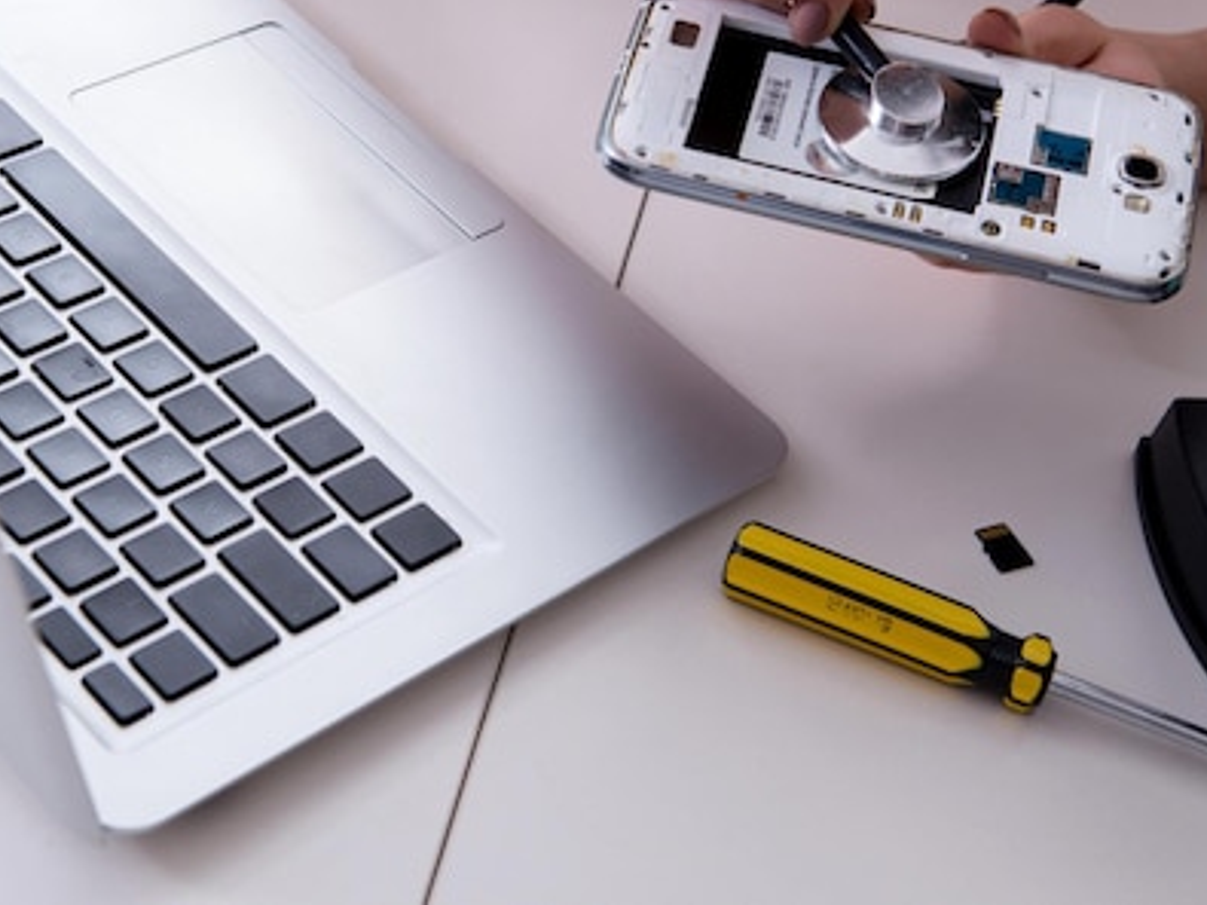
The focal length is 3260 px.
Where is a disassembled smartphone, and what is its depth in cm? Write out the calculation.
Position in the image: (912, 142)
Opposite edges: (618, 81), (1193, 209)
Apparent size = √((1193 − 618)² + (209 − 81)²) = 589 px
True size ≈ 13.8 cm
Depth = focal length × true size / apparent size = 3260 × 13.8 / 589 = 76.4 cm
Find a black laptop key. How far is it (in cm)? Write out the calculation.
Position in the image: (129, 258)
Opposite edges: (22, 157), (236, 359)
Apparent size = √((236 − 22)² + (359 − 157)²) = 294 px
True size ≈ 7.0 cm
Depth = focal length × true size / apparent size = 3260 × 7.0 / 294 = 77.6 cm
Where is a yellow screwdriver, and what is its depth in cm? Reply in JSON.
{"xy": [970, 646], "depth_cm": 72.7}
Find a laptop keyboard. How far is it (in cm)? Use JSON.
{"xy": [87, 368], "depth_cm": 74.5}
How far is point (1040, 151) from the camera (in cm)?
77.1
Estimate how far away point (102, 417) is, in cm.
73.4
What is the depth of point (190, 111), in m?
0.83
